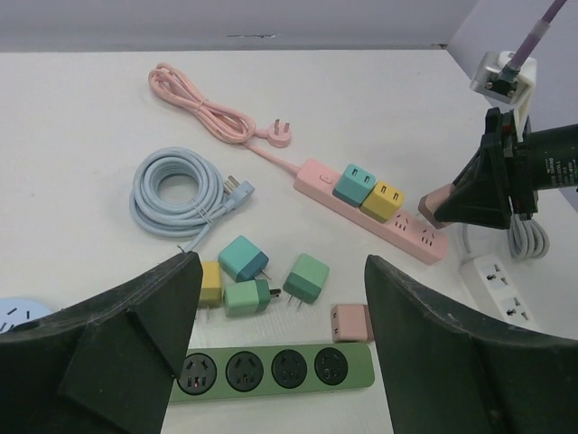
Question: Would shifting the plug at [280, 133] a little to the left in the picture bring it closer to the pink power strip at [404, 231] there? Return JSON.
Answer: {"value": "no"}

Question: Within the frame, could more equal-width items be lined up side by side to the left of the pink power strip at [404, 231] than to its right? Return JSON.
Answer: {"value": "yes"}

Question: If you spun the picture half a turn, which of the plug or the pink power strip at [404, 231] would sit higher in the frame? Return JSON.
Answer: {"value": "the pink power strip"}

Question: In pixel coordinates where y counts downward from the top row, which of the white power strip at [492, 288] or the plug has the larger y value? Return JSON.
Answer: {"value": "the white power strip"}

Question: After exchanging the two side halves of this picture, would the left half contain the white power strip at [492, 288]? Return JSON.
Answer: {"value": "yes"}

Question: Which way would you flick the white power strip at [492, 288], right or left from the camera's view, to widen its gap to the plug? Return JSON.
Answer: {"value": "right"}

